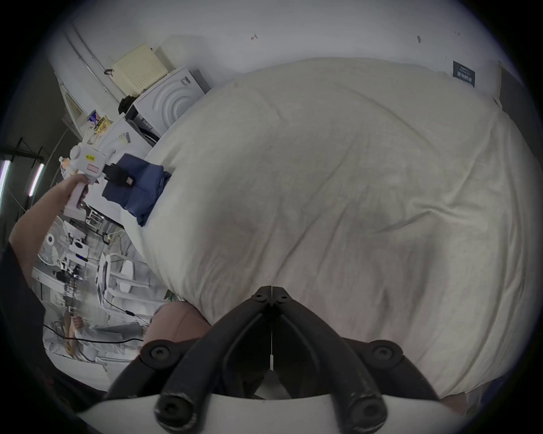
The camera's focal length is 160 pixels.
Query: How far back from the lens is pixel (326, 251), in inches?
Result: 7
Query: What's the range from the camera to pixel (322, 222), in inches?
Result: 7
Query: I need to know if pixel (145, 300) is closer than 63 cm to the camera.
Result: No.
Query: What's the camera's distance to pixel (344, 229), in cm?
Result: 17
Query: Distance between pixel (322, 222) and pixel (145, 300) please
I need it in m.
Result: 1.41
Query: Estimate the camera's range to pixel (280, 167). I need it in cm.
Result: 24
